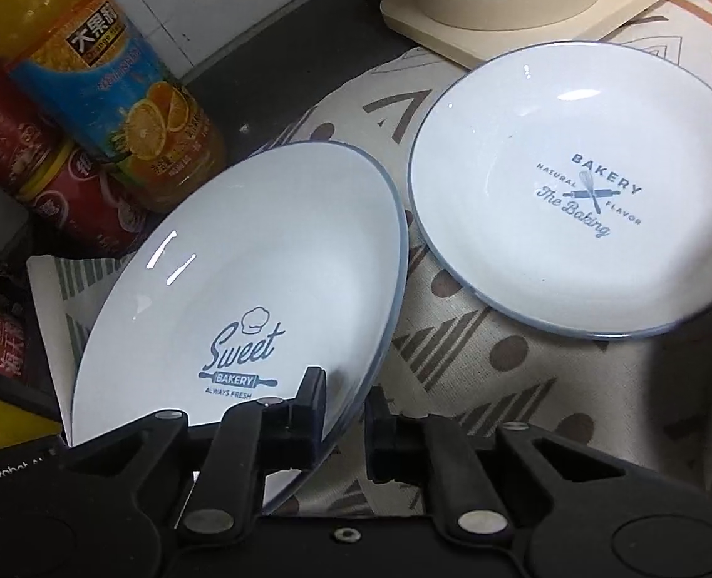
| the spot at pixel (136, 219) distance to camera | 0.323 m |
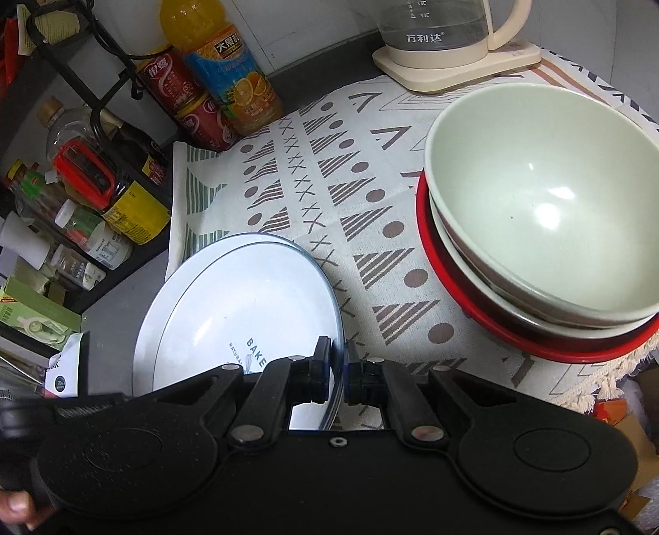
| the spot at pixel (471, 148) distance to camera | 0.154 m |
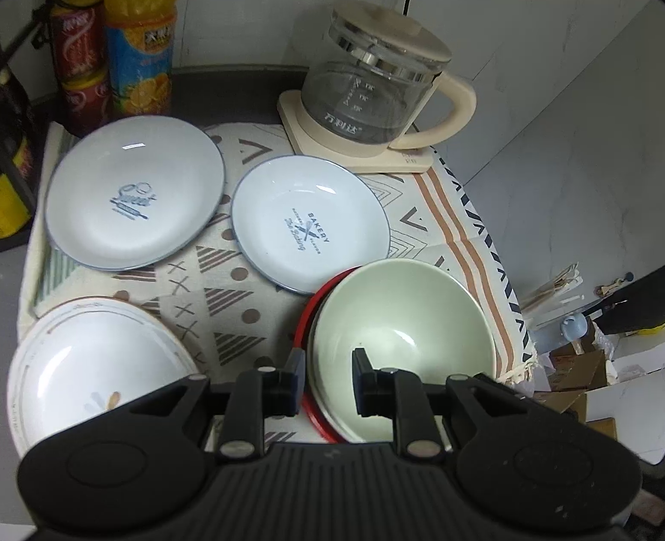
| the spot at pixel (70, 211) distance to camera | 0.244 m |
